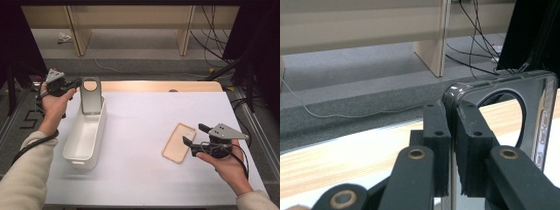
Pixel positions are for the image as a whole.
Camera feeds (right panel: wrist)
Question: Does the case at pixel (525, 114) fall at a range of less than 0.2 m from the camera? Return a boolean.
Answer: true

Question: please estimate depth for the spot at (358, 24)
Answer in m. Reply in plain English.
Answer: The scene depth at the spot at (358, 24) is 1.41 m.

Question: Say how far the case at pixel (525, 114) is from the spot at (385, 111). Answer in m. Reply in plain English.
Answer: The distance separating the case at pixel (525, 114) and the spot at (385, 111) is roughly 1.36 m.

